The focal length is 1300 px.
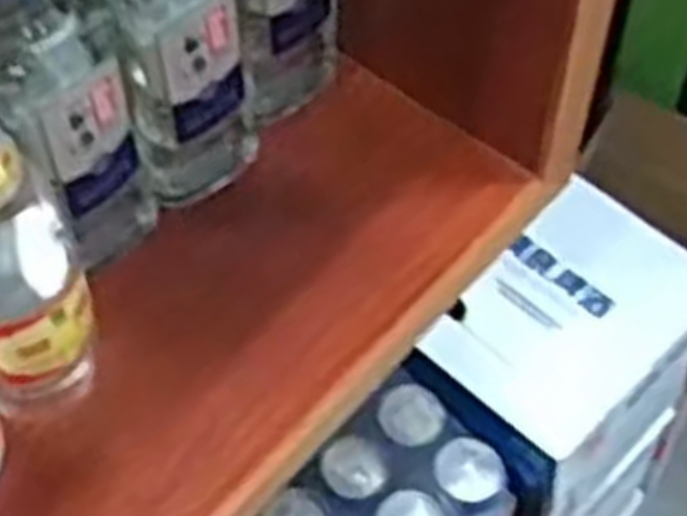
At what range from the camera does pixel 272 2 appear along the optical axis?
68.3cm

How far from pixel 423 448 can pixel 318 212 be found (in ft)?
1.179

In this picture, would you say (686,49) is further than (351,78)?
Yes

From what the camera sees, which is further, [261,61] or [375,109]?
[375,109]

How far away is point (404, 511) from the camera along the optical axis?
3.421 feet

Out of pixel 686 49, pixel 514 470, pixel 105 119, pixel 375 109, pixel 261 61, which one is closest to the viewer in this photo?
pixel 105 119

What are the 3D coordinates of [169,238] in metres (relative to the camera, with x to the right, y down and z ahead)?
(-0.102, -0.012, 0.757)

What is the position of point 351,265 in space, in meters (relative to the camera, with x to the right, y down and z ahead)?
(0.004, 0.004, 0.734)

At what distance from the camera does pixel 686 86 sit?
146.7 cm

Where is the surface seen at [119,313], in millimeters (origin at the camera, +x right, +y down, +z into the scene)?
(-122, 30, 706)

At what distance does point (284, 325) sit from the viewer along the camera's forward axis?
0.705 metres

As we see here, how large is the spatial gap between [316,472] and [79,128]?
1.631ft

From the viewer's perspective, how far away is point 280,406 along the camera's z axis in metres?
0.673

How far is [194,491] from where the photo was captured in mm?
646

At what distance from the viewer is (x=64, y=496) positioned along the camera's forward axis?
0.640 m

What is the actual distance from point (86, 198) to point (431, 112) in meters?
0.222

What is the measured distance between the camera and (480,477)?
1.064 m

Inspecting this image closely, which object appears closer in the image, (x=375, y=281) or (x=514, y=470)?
(x=375, y=281)

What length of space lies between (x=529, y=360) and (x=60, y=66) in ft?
1.963

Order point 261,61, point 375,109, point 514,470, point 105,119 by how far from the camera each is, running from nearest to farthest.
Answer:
point 105,119, point 261,61, point 375,109, point 514,470

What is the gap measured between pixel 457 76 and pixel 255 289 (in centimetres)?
16.5

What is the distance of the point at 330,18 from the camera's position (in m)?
0.776

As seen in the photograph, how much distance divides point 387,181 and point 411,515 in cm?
37.3
